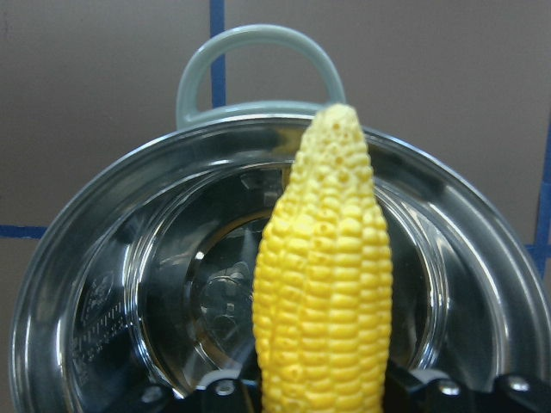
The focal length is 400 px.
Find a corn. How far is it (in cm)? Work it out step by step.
Location: (322, 305)
Endpoints: (256, 258), (390, 258)
Span in the image = 390 − 256 = 134 px
True span ≈ 4.3 cm
Distance = focal length × true span ÷ span in the image = 400 × 4.3 ÷ 134 = 12.8 cm
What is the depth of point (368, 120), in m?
0.28
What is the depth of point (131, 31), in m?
0.28
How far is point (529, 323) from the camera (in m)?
0.17
